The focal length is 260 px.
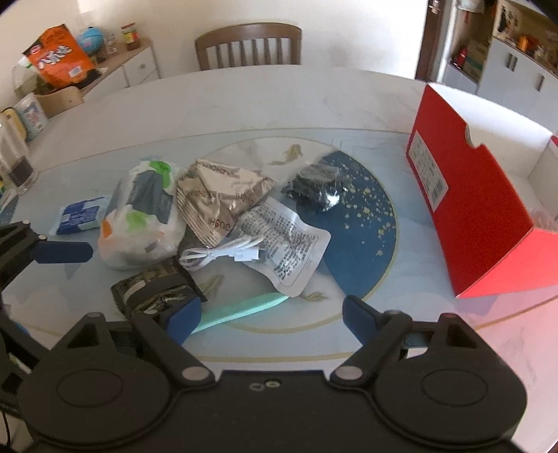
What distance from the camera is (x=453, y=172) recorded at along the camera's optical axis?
0.185m

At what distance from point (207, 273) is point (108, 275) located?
0.098 metres

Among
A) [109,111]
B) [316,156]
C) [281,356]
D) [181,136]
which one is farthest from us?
[109,111]

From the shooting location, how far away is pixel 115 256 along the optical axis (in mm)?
187

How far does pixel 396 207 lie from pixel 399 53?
1112 millimetres

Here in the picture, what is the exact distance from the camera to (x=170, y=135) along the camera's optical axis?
1.077 ft

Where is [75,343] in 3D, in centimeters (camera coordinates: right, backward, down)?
(-6.3, -6.0, 3.3)

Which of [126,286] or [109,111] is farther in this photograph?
[109,111]

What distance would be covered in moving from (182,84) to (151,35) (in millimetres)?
747

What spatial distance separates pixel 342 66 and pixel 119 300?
1.205m

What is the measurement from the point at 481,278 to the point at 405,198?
12.3 cm

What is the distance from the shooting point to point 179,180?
8.89 inches

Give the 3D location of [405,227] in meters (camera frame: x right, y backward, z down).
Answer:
(0.124, -0.224, -0.012)

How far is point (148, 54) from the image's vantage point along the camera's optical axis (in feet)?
2.613

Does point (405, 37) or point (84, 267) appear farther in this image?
point (405, 37)

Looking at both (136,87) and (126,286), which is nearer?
(126,286)

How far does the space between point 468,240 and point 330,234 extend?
12.0cm

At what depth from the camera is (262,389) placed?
0.169 ft

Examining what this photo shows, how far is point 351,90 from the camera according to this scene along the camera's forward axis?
393 millimetres

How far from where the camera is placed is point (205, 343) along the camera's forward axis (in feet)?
0.566

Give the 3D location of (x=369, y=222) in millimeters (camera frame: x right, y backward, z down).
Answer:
(87, -228, -16)

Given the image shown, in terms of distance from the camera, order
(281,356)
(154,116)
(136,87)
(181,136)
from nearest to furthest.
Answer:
(281,356) → (181,136) → (154,116) → (136,87)

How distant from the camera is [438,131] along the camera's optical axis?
0.201 m
